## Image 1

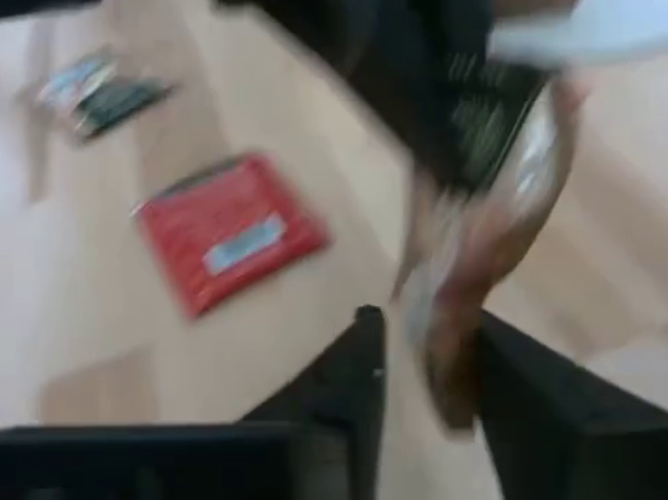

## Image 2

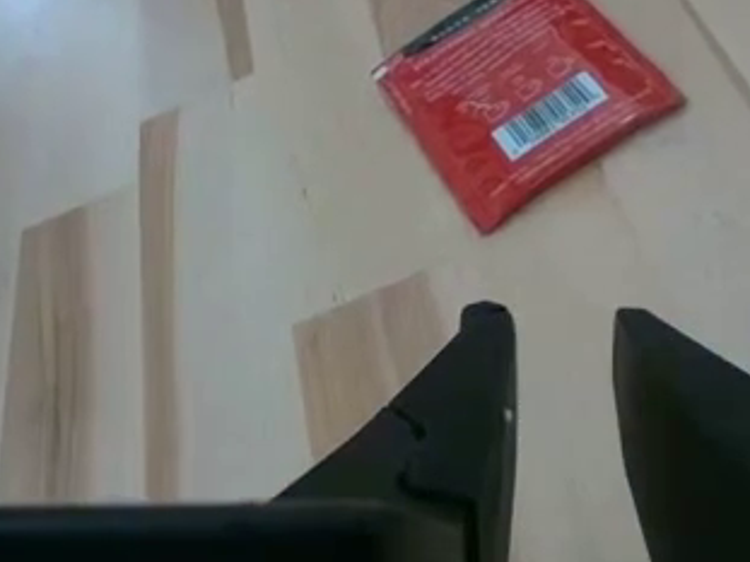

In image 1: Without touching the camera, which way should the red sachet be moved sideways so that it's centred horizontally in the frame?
right
